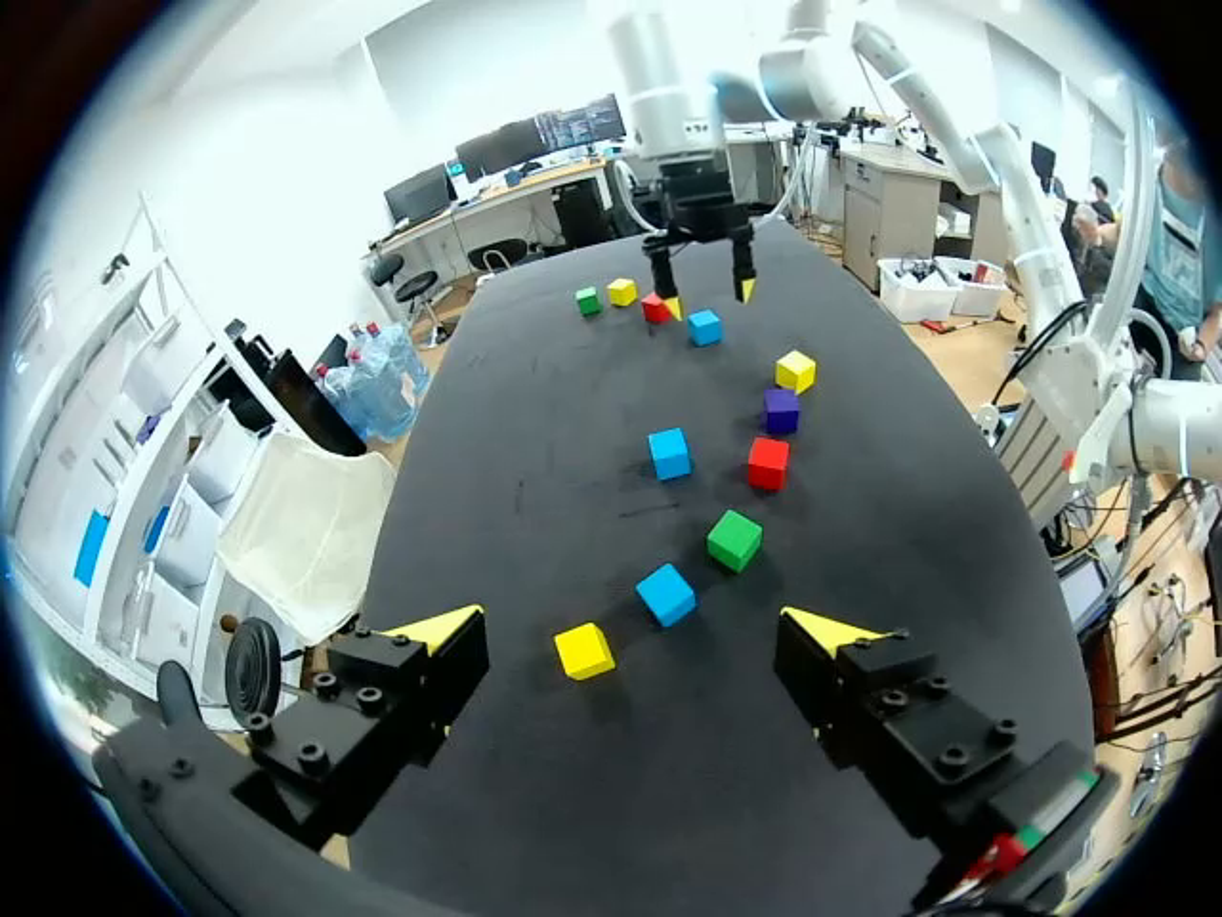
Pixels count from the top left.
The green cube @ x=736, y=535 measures 0.035m across.
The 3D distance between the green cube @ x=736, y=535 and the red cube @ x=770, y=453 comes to 0.081m.
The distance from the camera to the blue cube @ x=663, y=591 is 0.269m.
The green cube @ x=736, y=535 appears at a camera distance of 0.283m.
